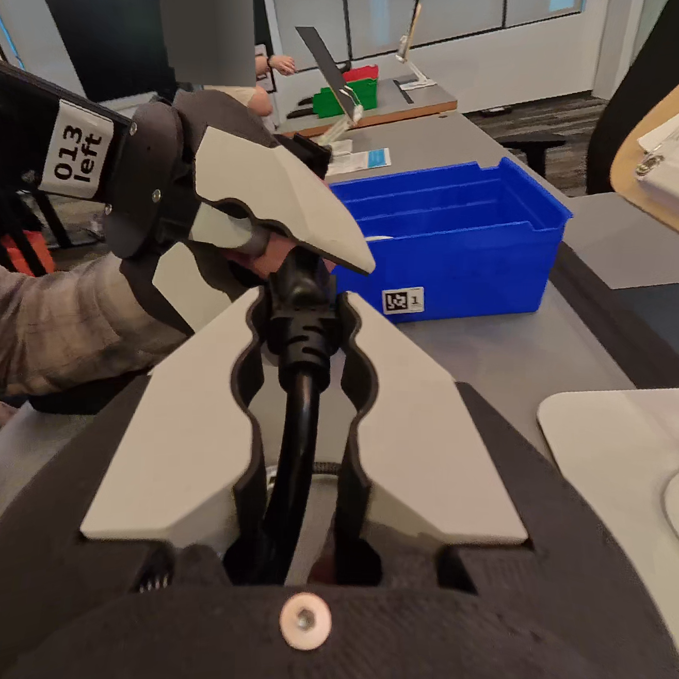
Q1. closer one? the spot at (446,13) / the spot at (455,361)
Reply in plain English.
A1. When the spot at (446,13) and the spot at (455,361) are compared by distance to the camera, the closer is the spot at (455,361).

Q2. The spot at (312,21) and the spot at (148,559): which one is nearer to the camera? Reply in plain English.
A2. Of the spot at (312,21) and the spot at (148,559), the shallower in depth is the spot at (148,559).

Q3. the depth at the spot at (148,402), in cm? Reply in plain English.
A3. The camera sees the spot at (148,402) at a depth of 8.3 cm.

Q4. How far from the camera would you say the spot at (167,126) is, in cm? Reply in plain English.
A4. The camera's distance to the spot at (167,126) comes out to 17.1 cm.

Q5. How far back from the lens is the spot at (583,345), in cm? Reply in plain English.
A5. The z-distance from the camera to the spot at (583,345) is 38.9 cm.

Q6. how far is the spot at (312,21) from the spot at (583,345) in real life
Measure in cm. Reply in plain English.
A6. The direct distance between the spot at (583,345) and the spot at (312,21) works out to 511.3 cm.

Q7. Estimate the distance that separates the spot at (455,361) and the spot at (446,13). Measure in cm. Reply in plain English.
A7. The spot at (446,13) lies at a distance from the spot at (455,361) of about 518.4 cm.

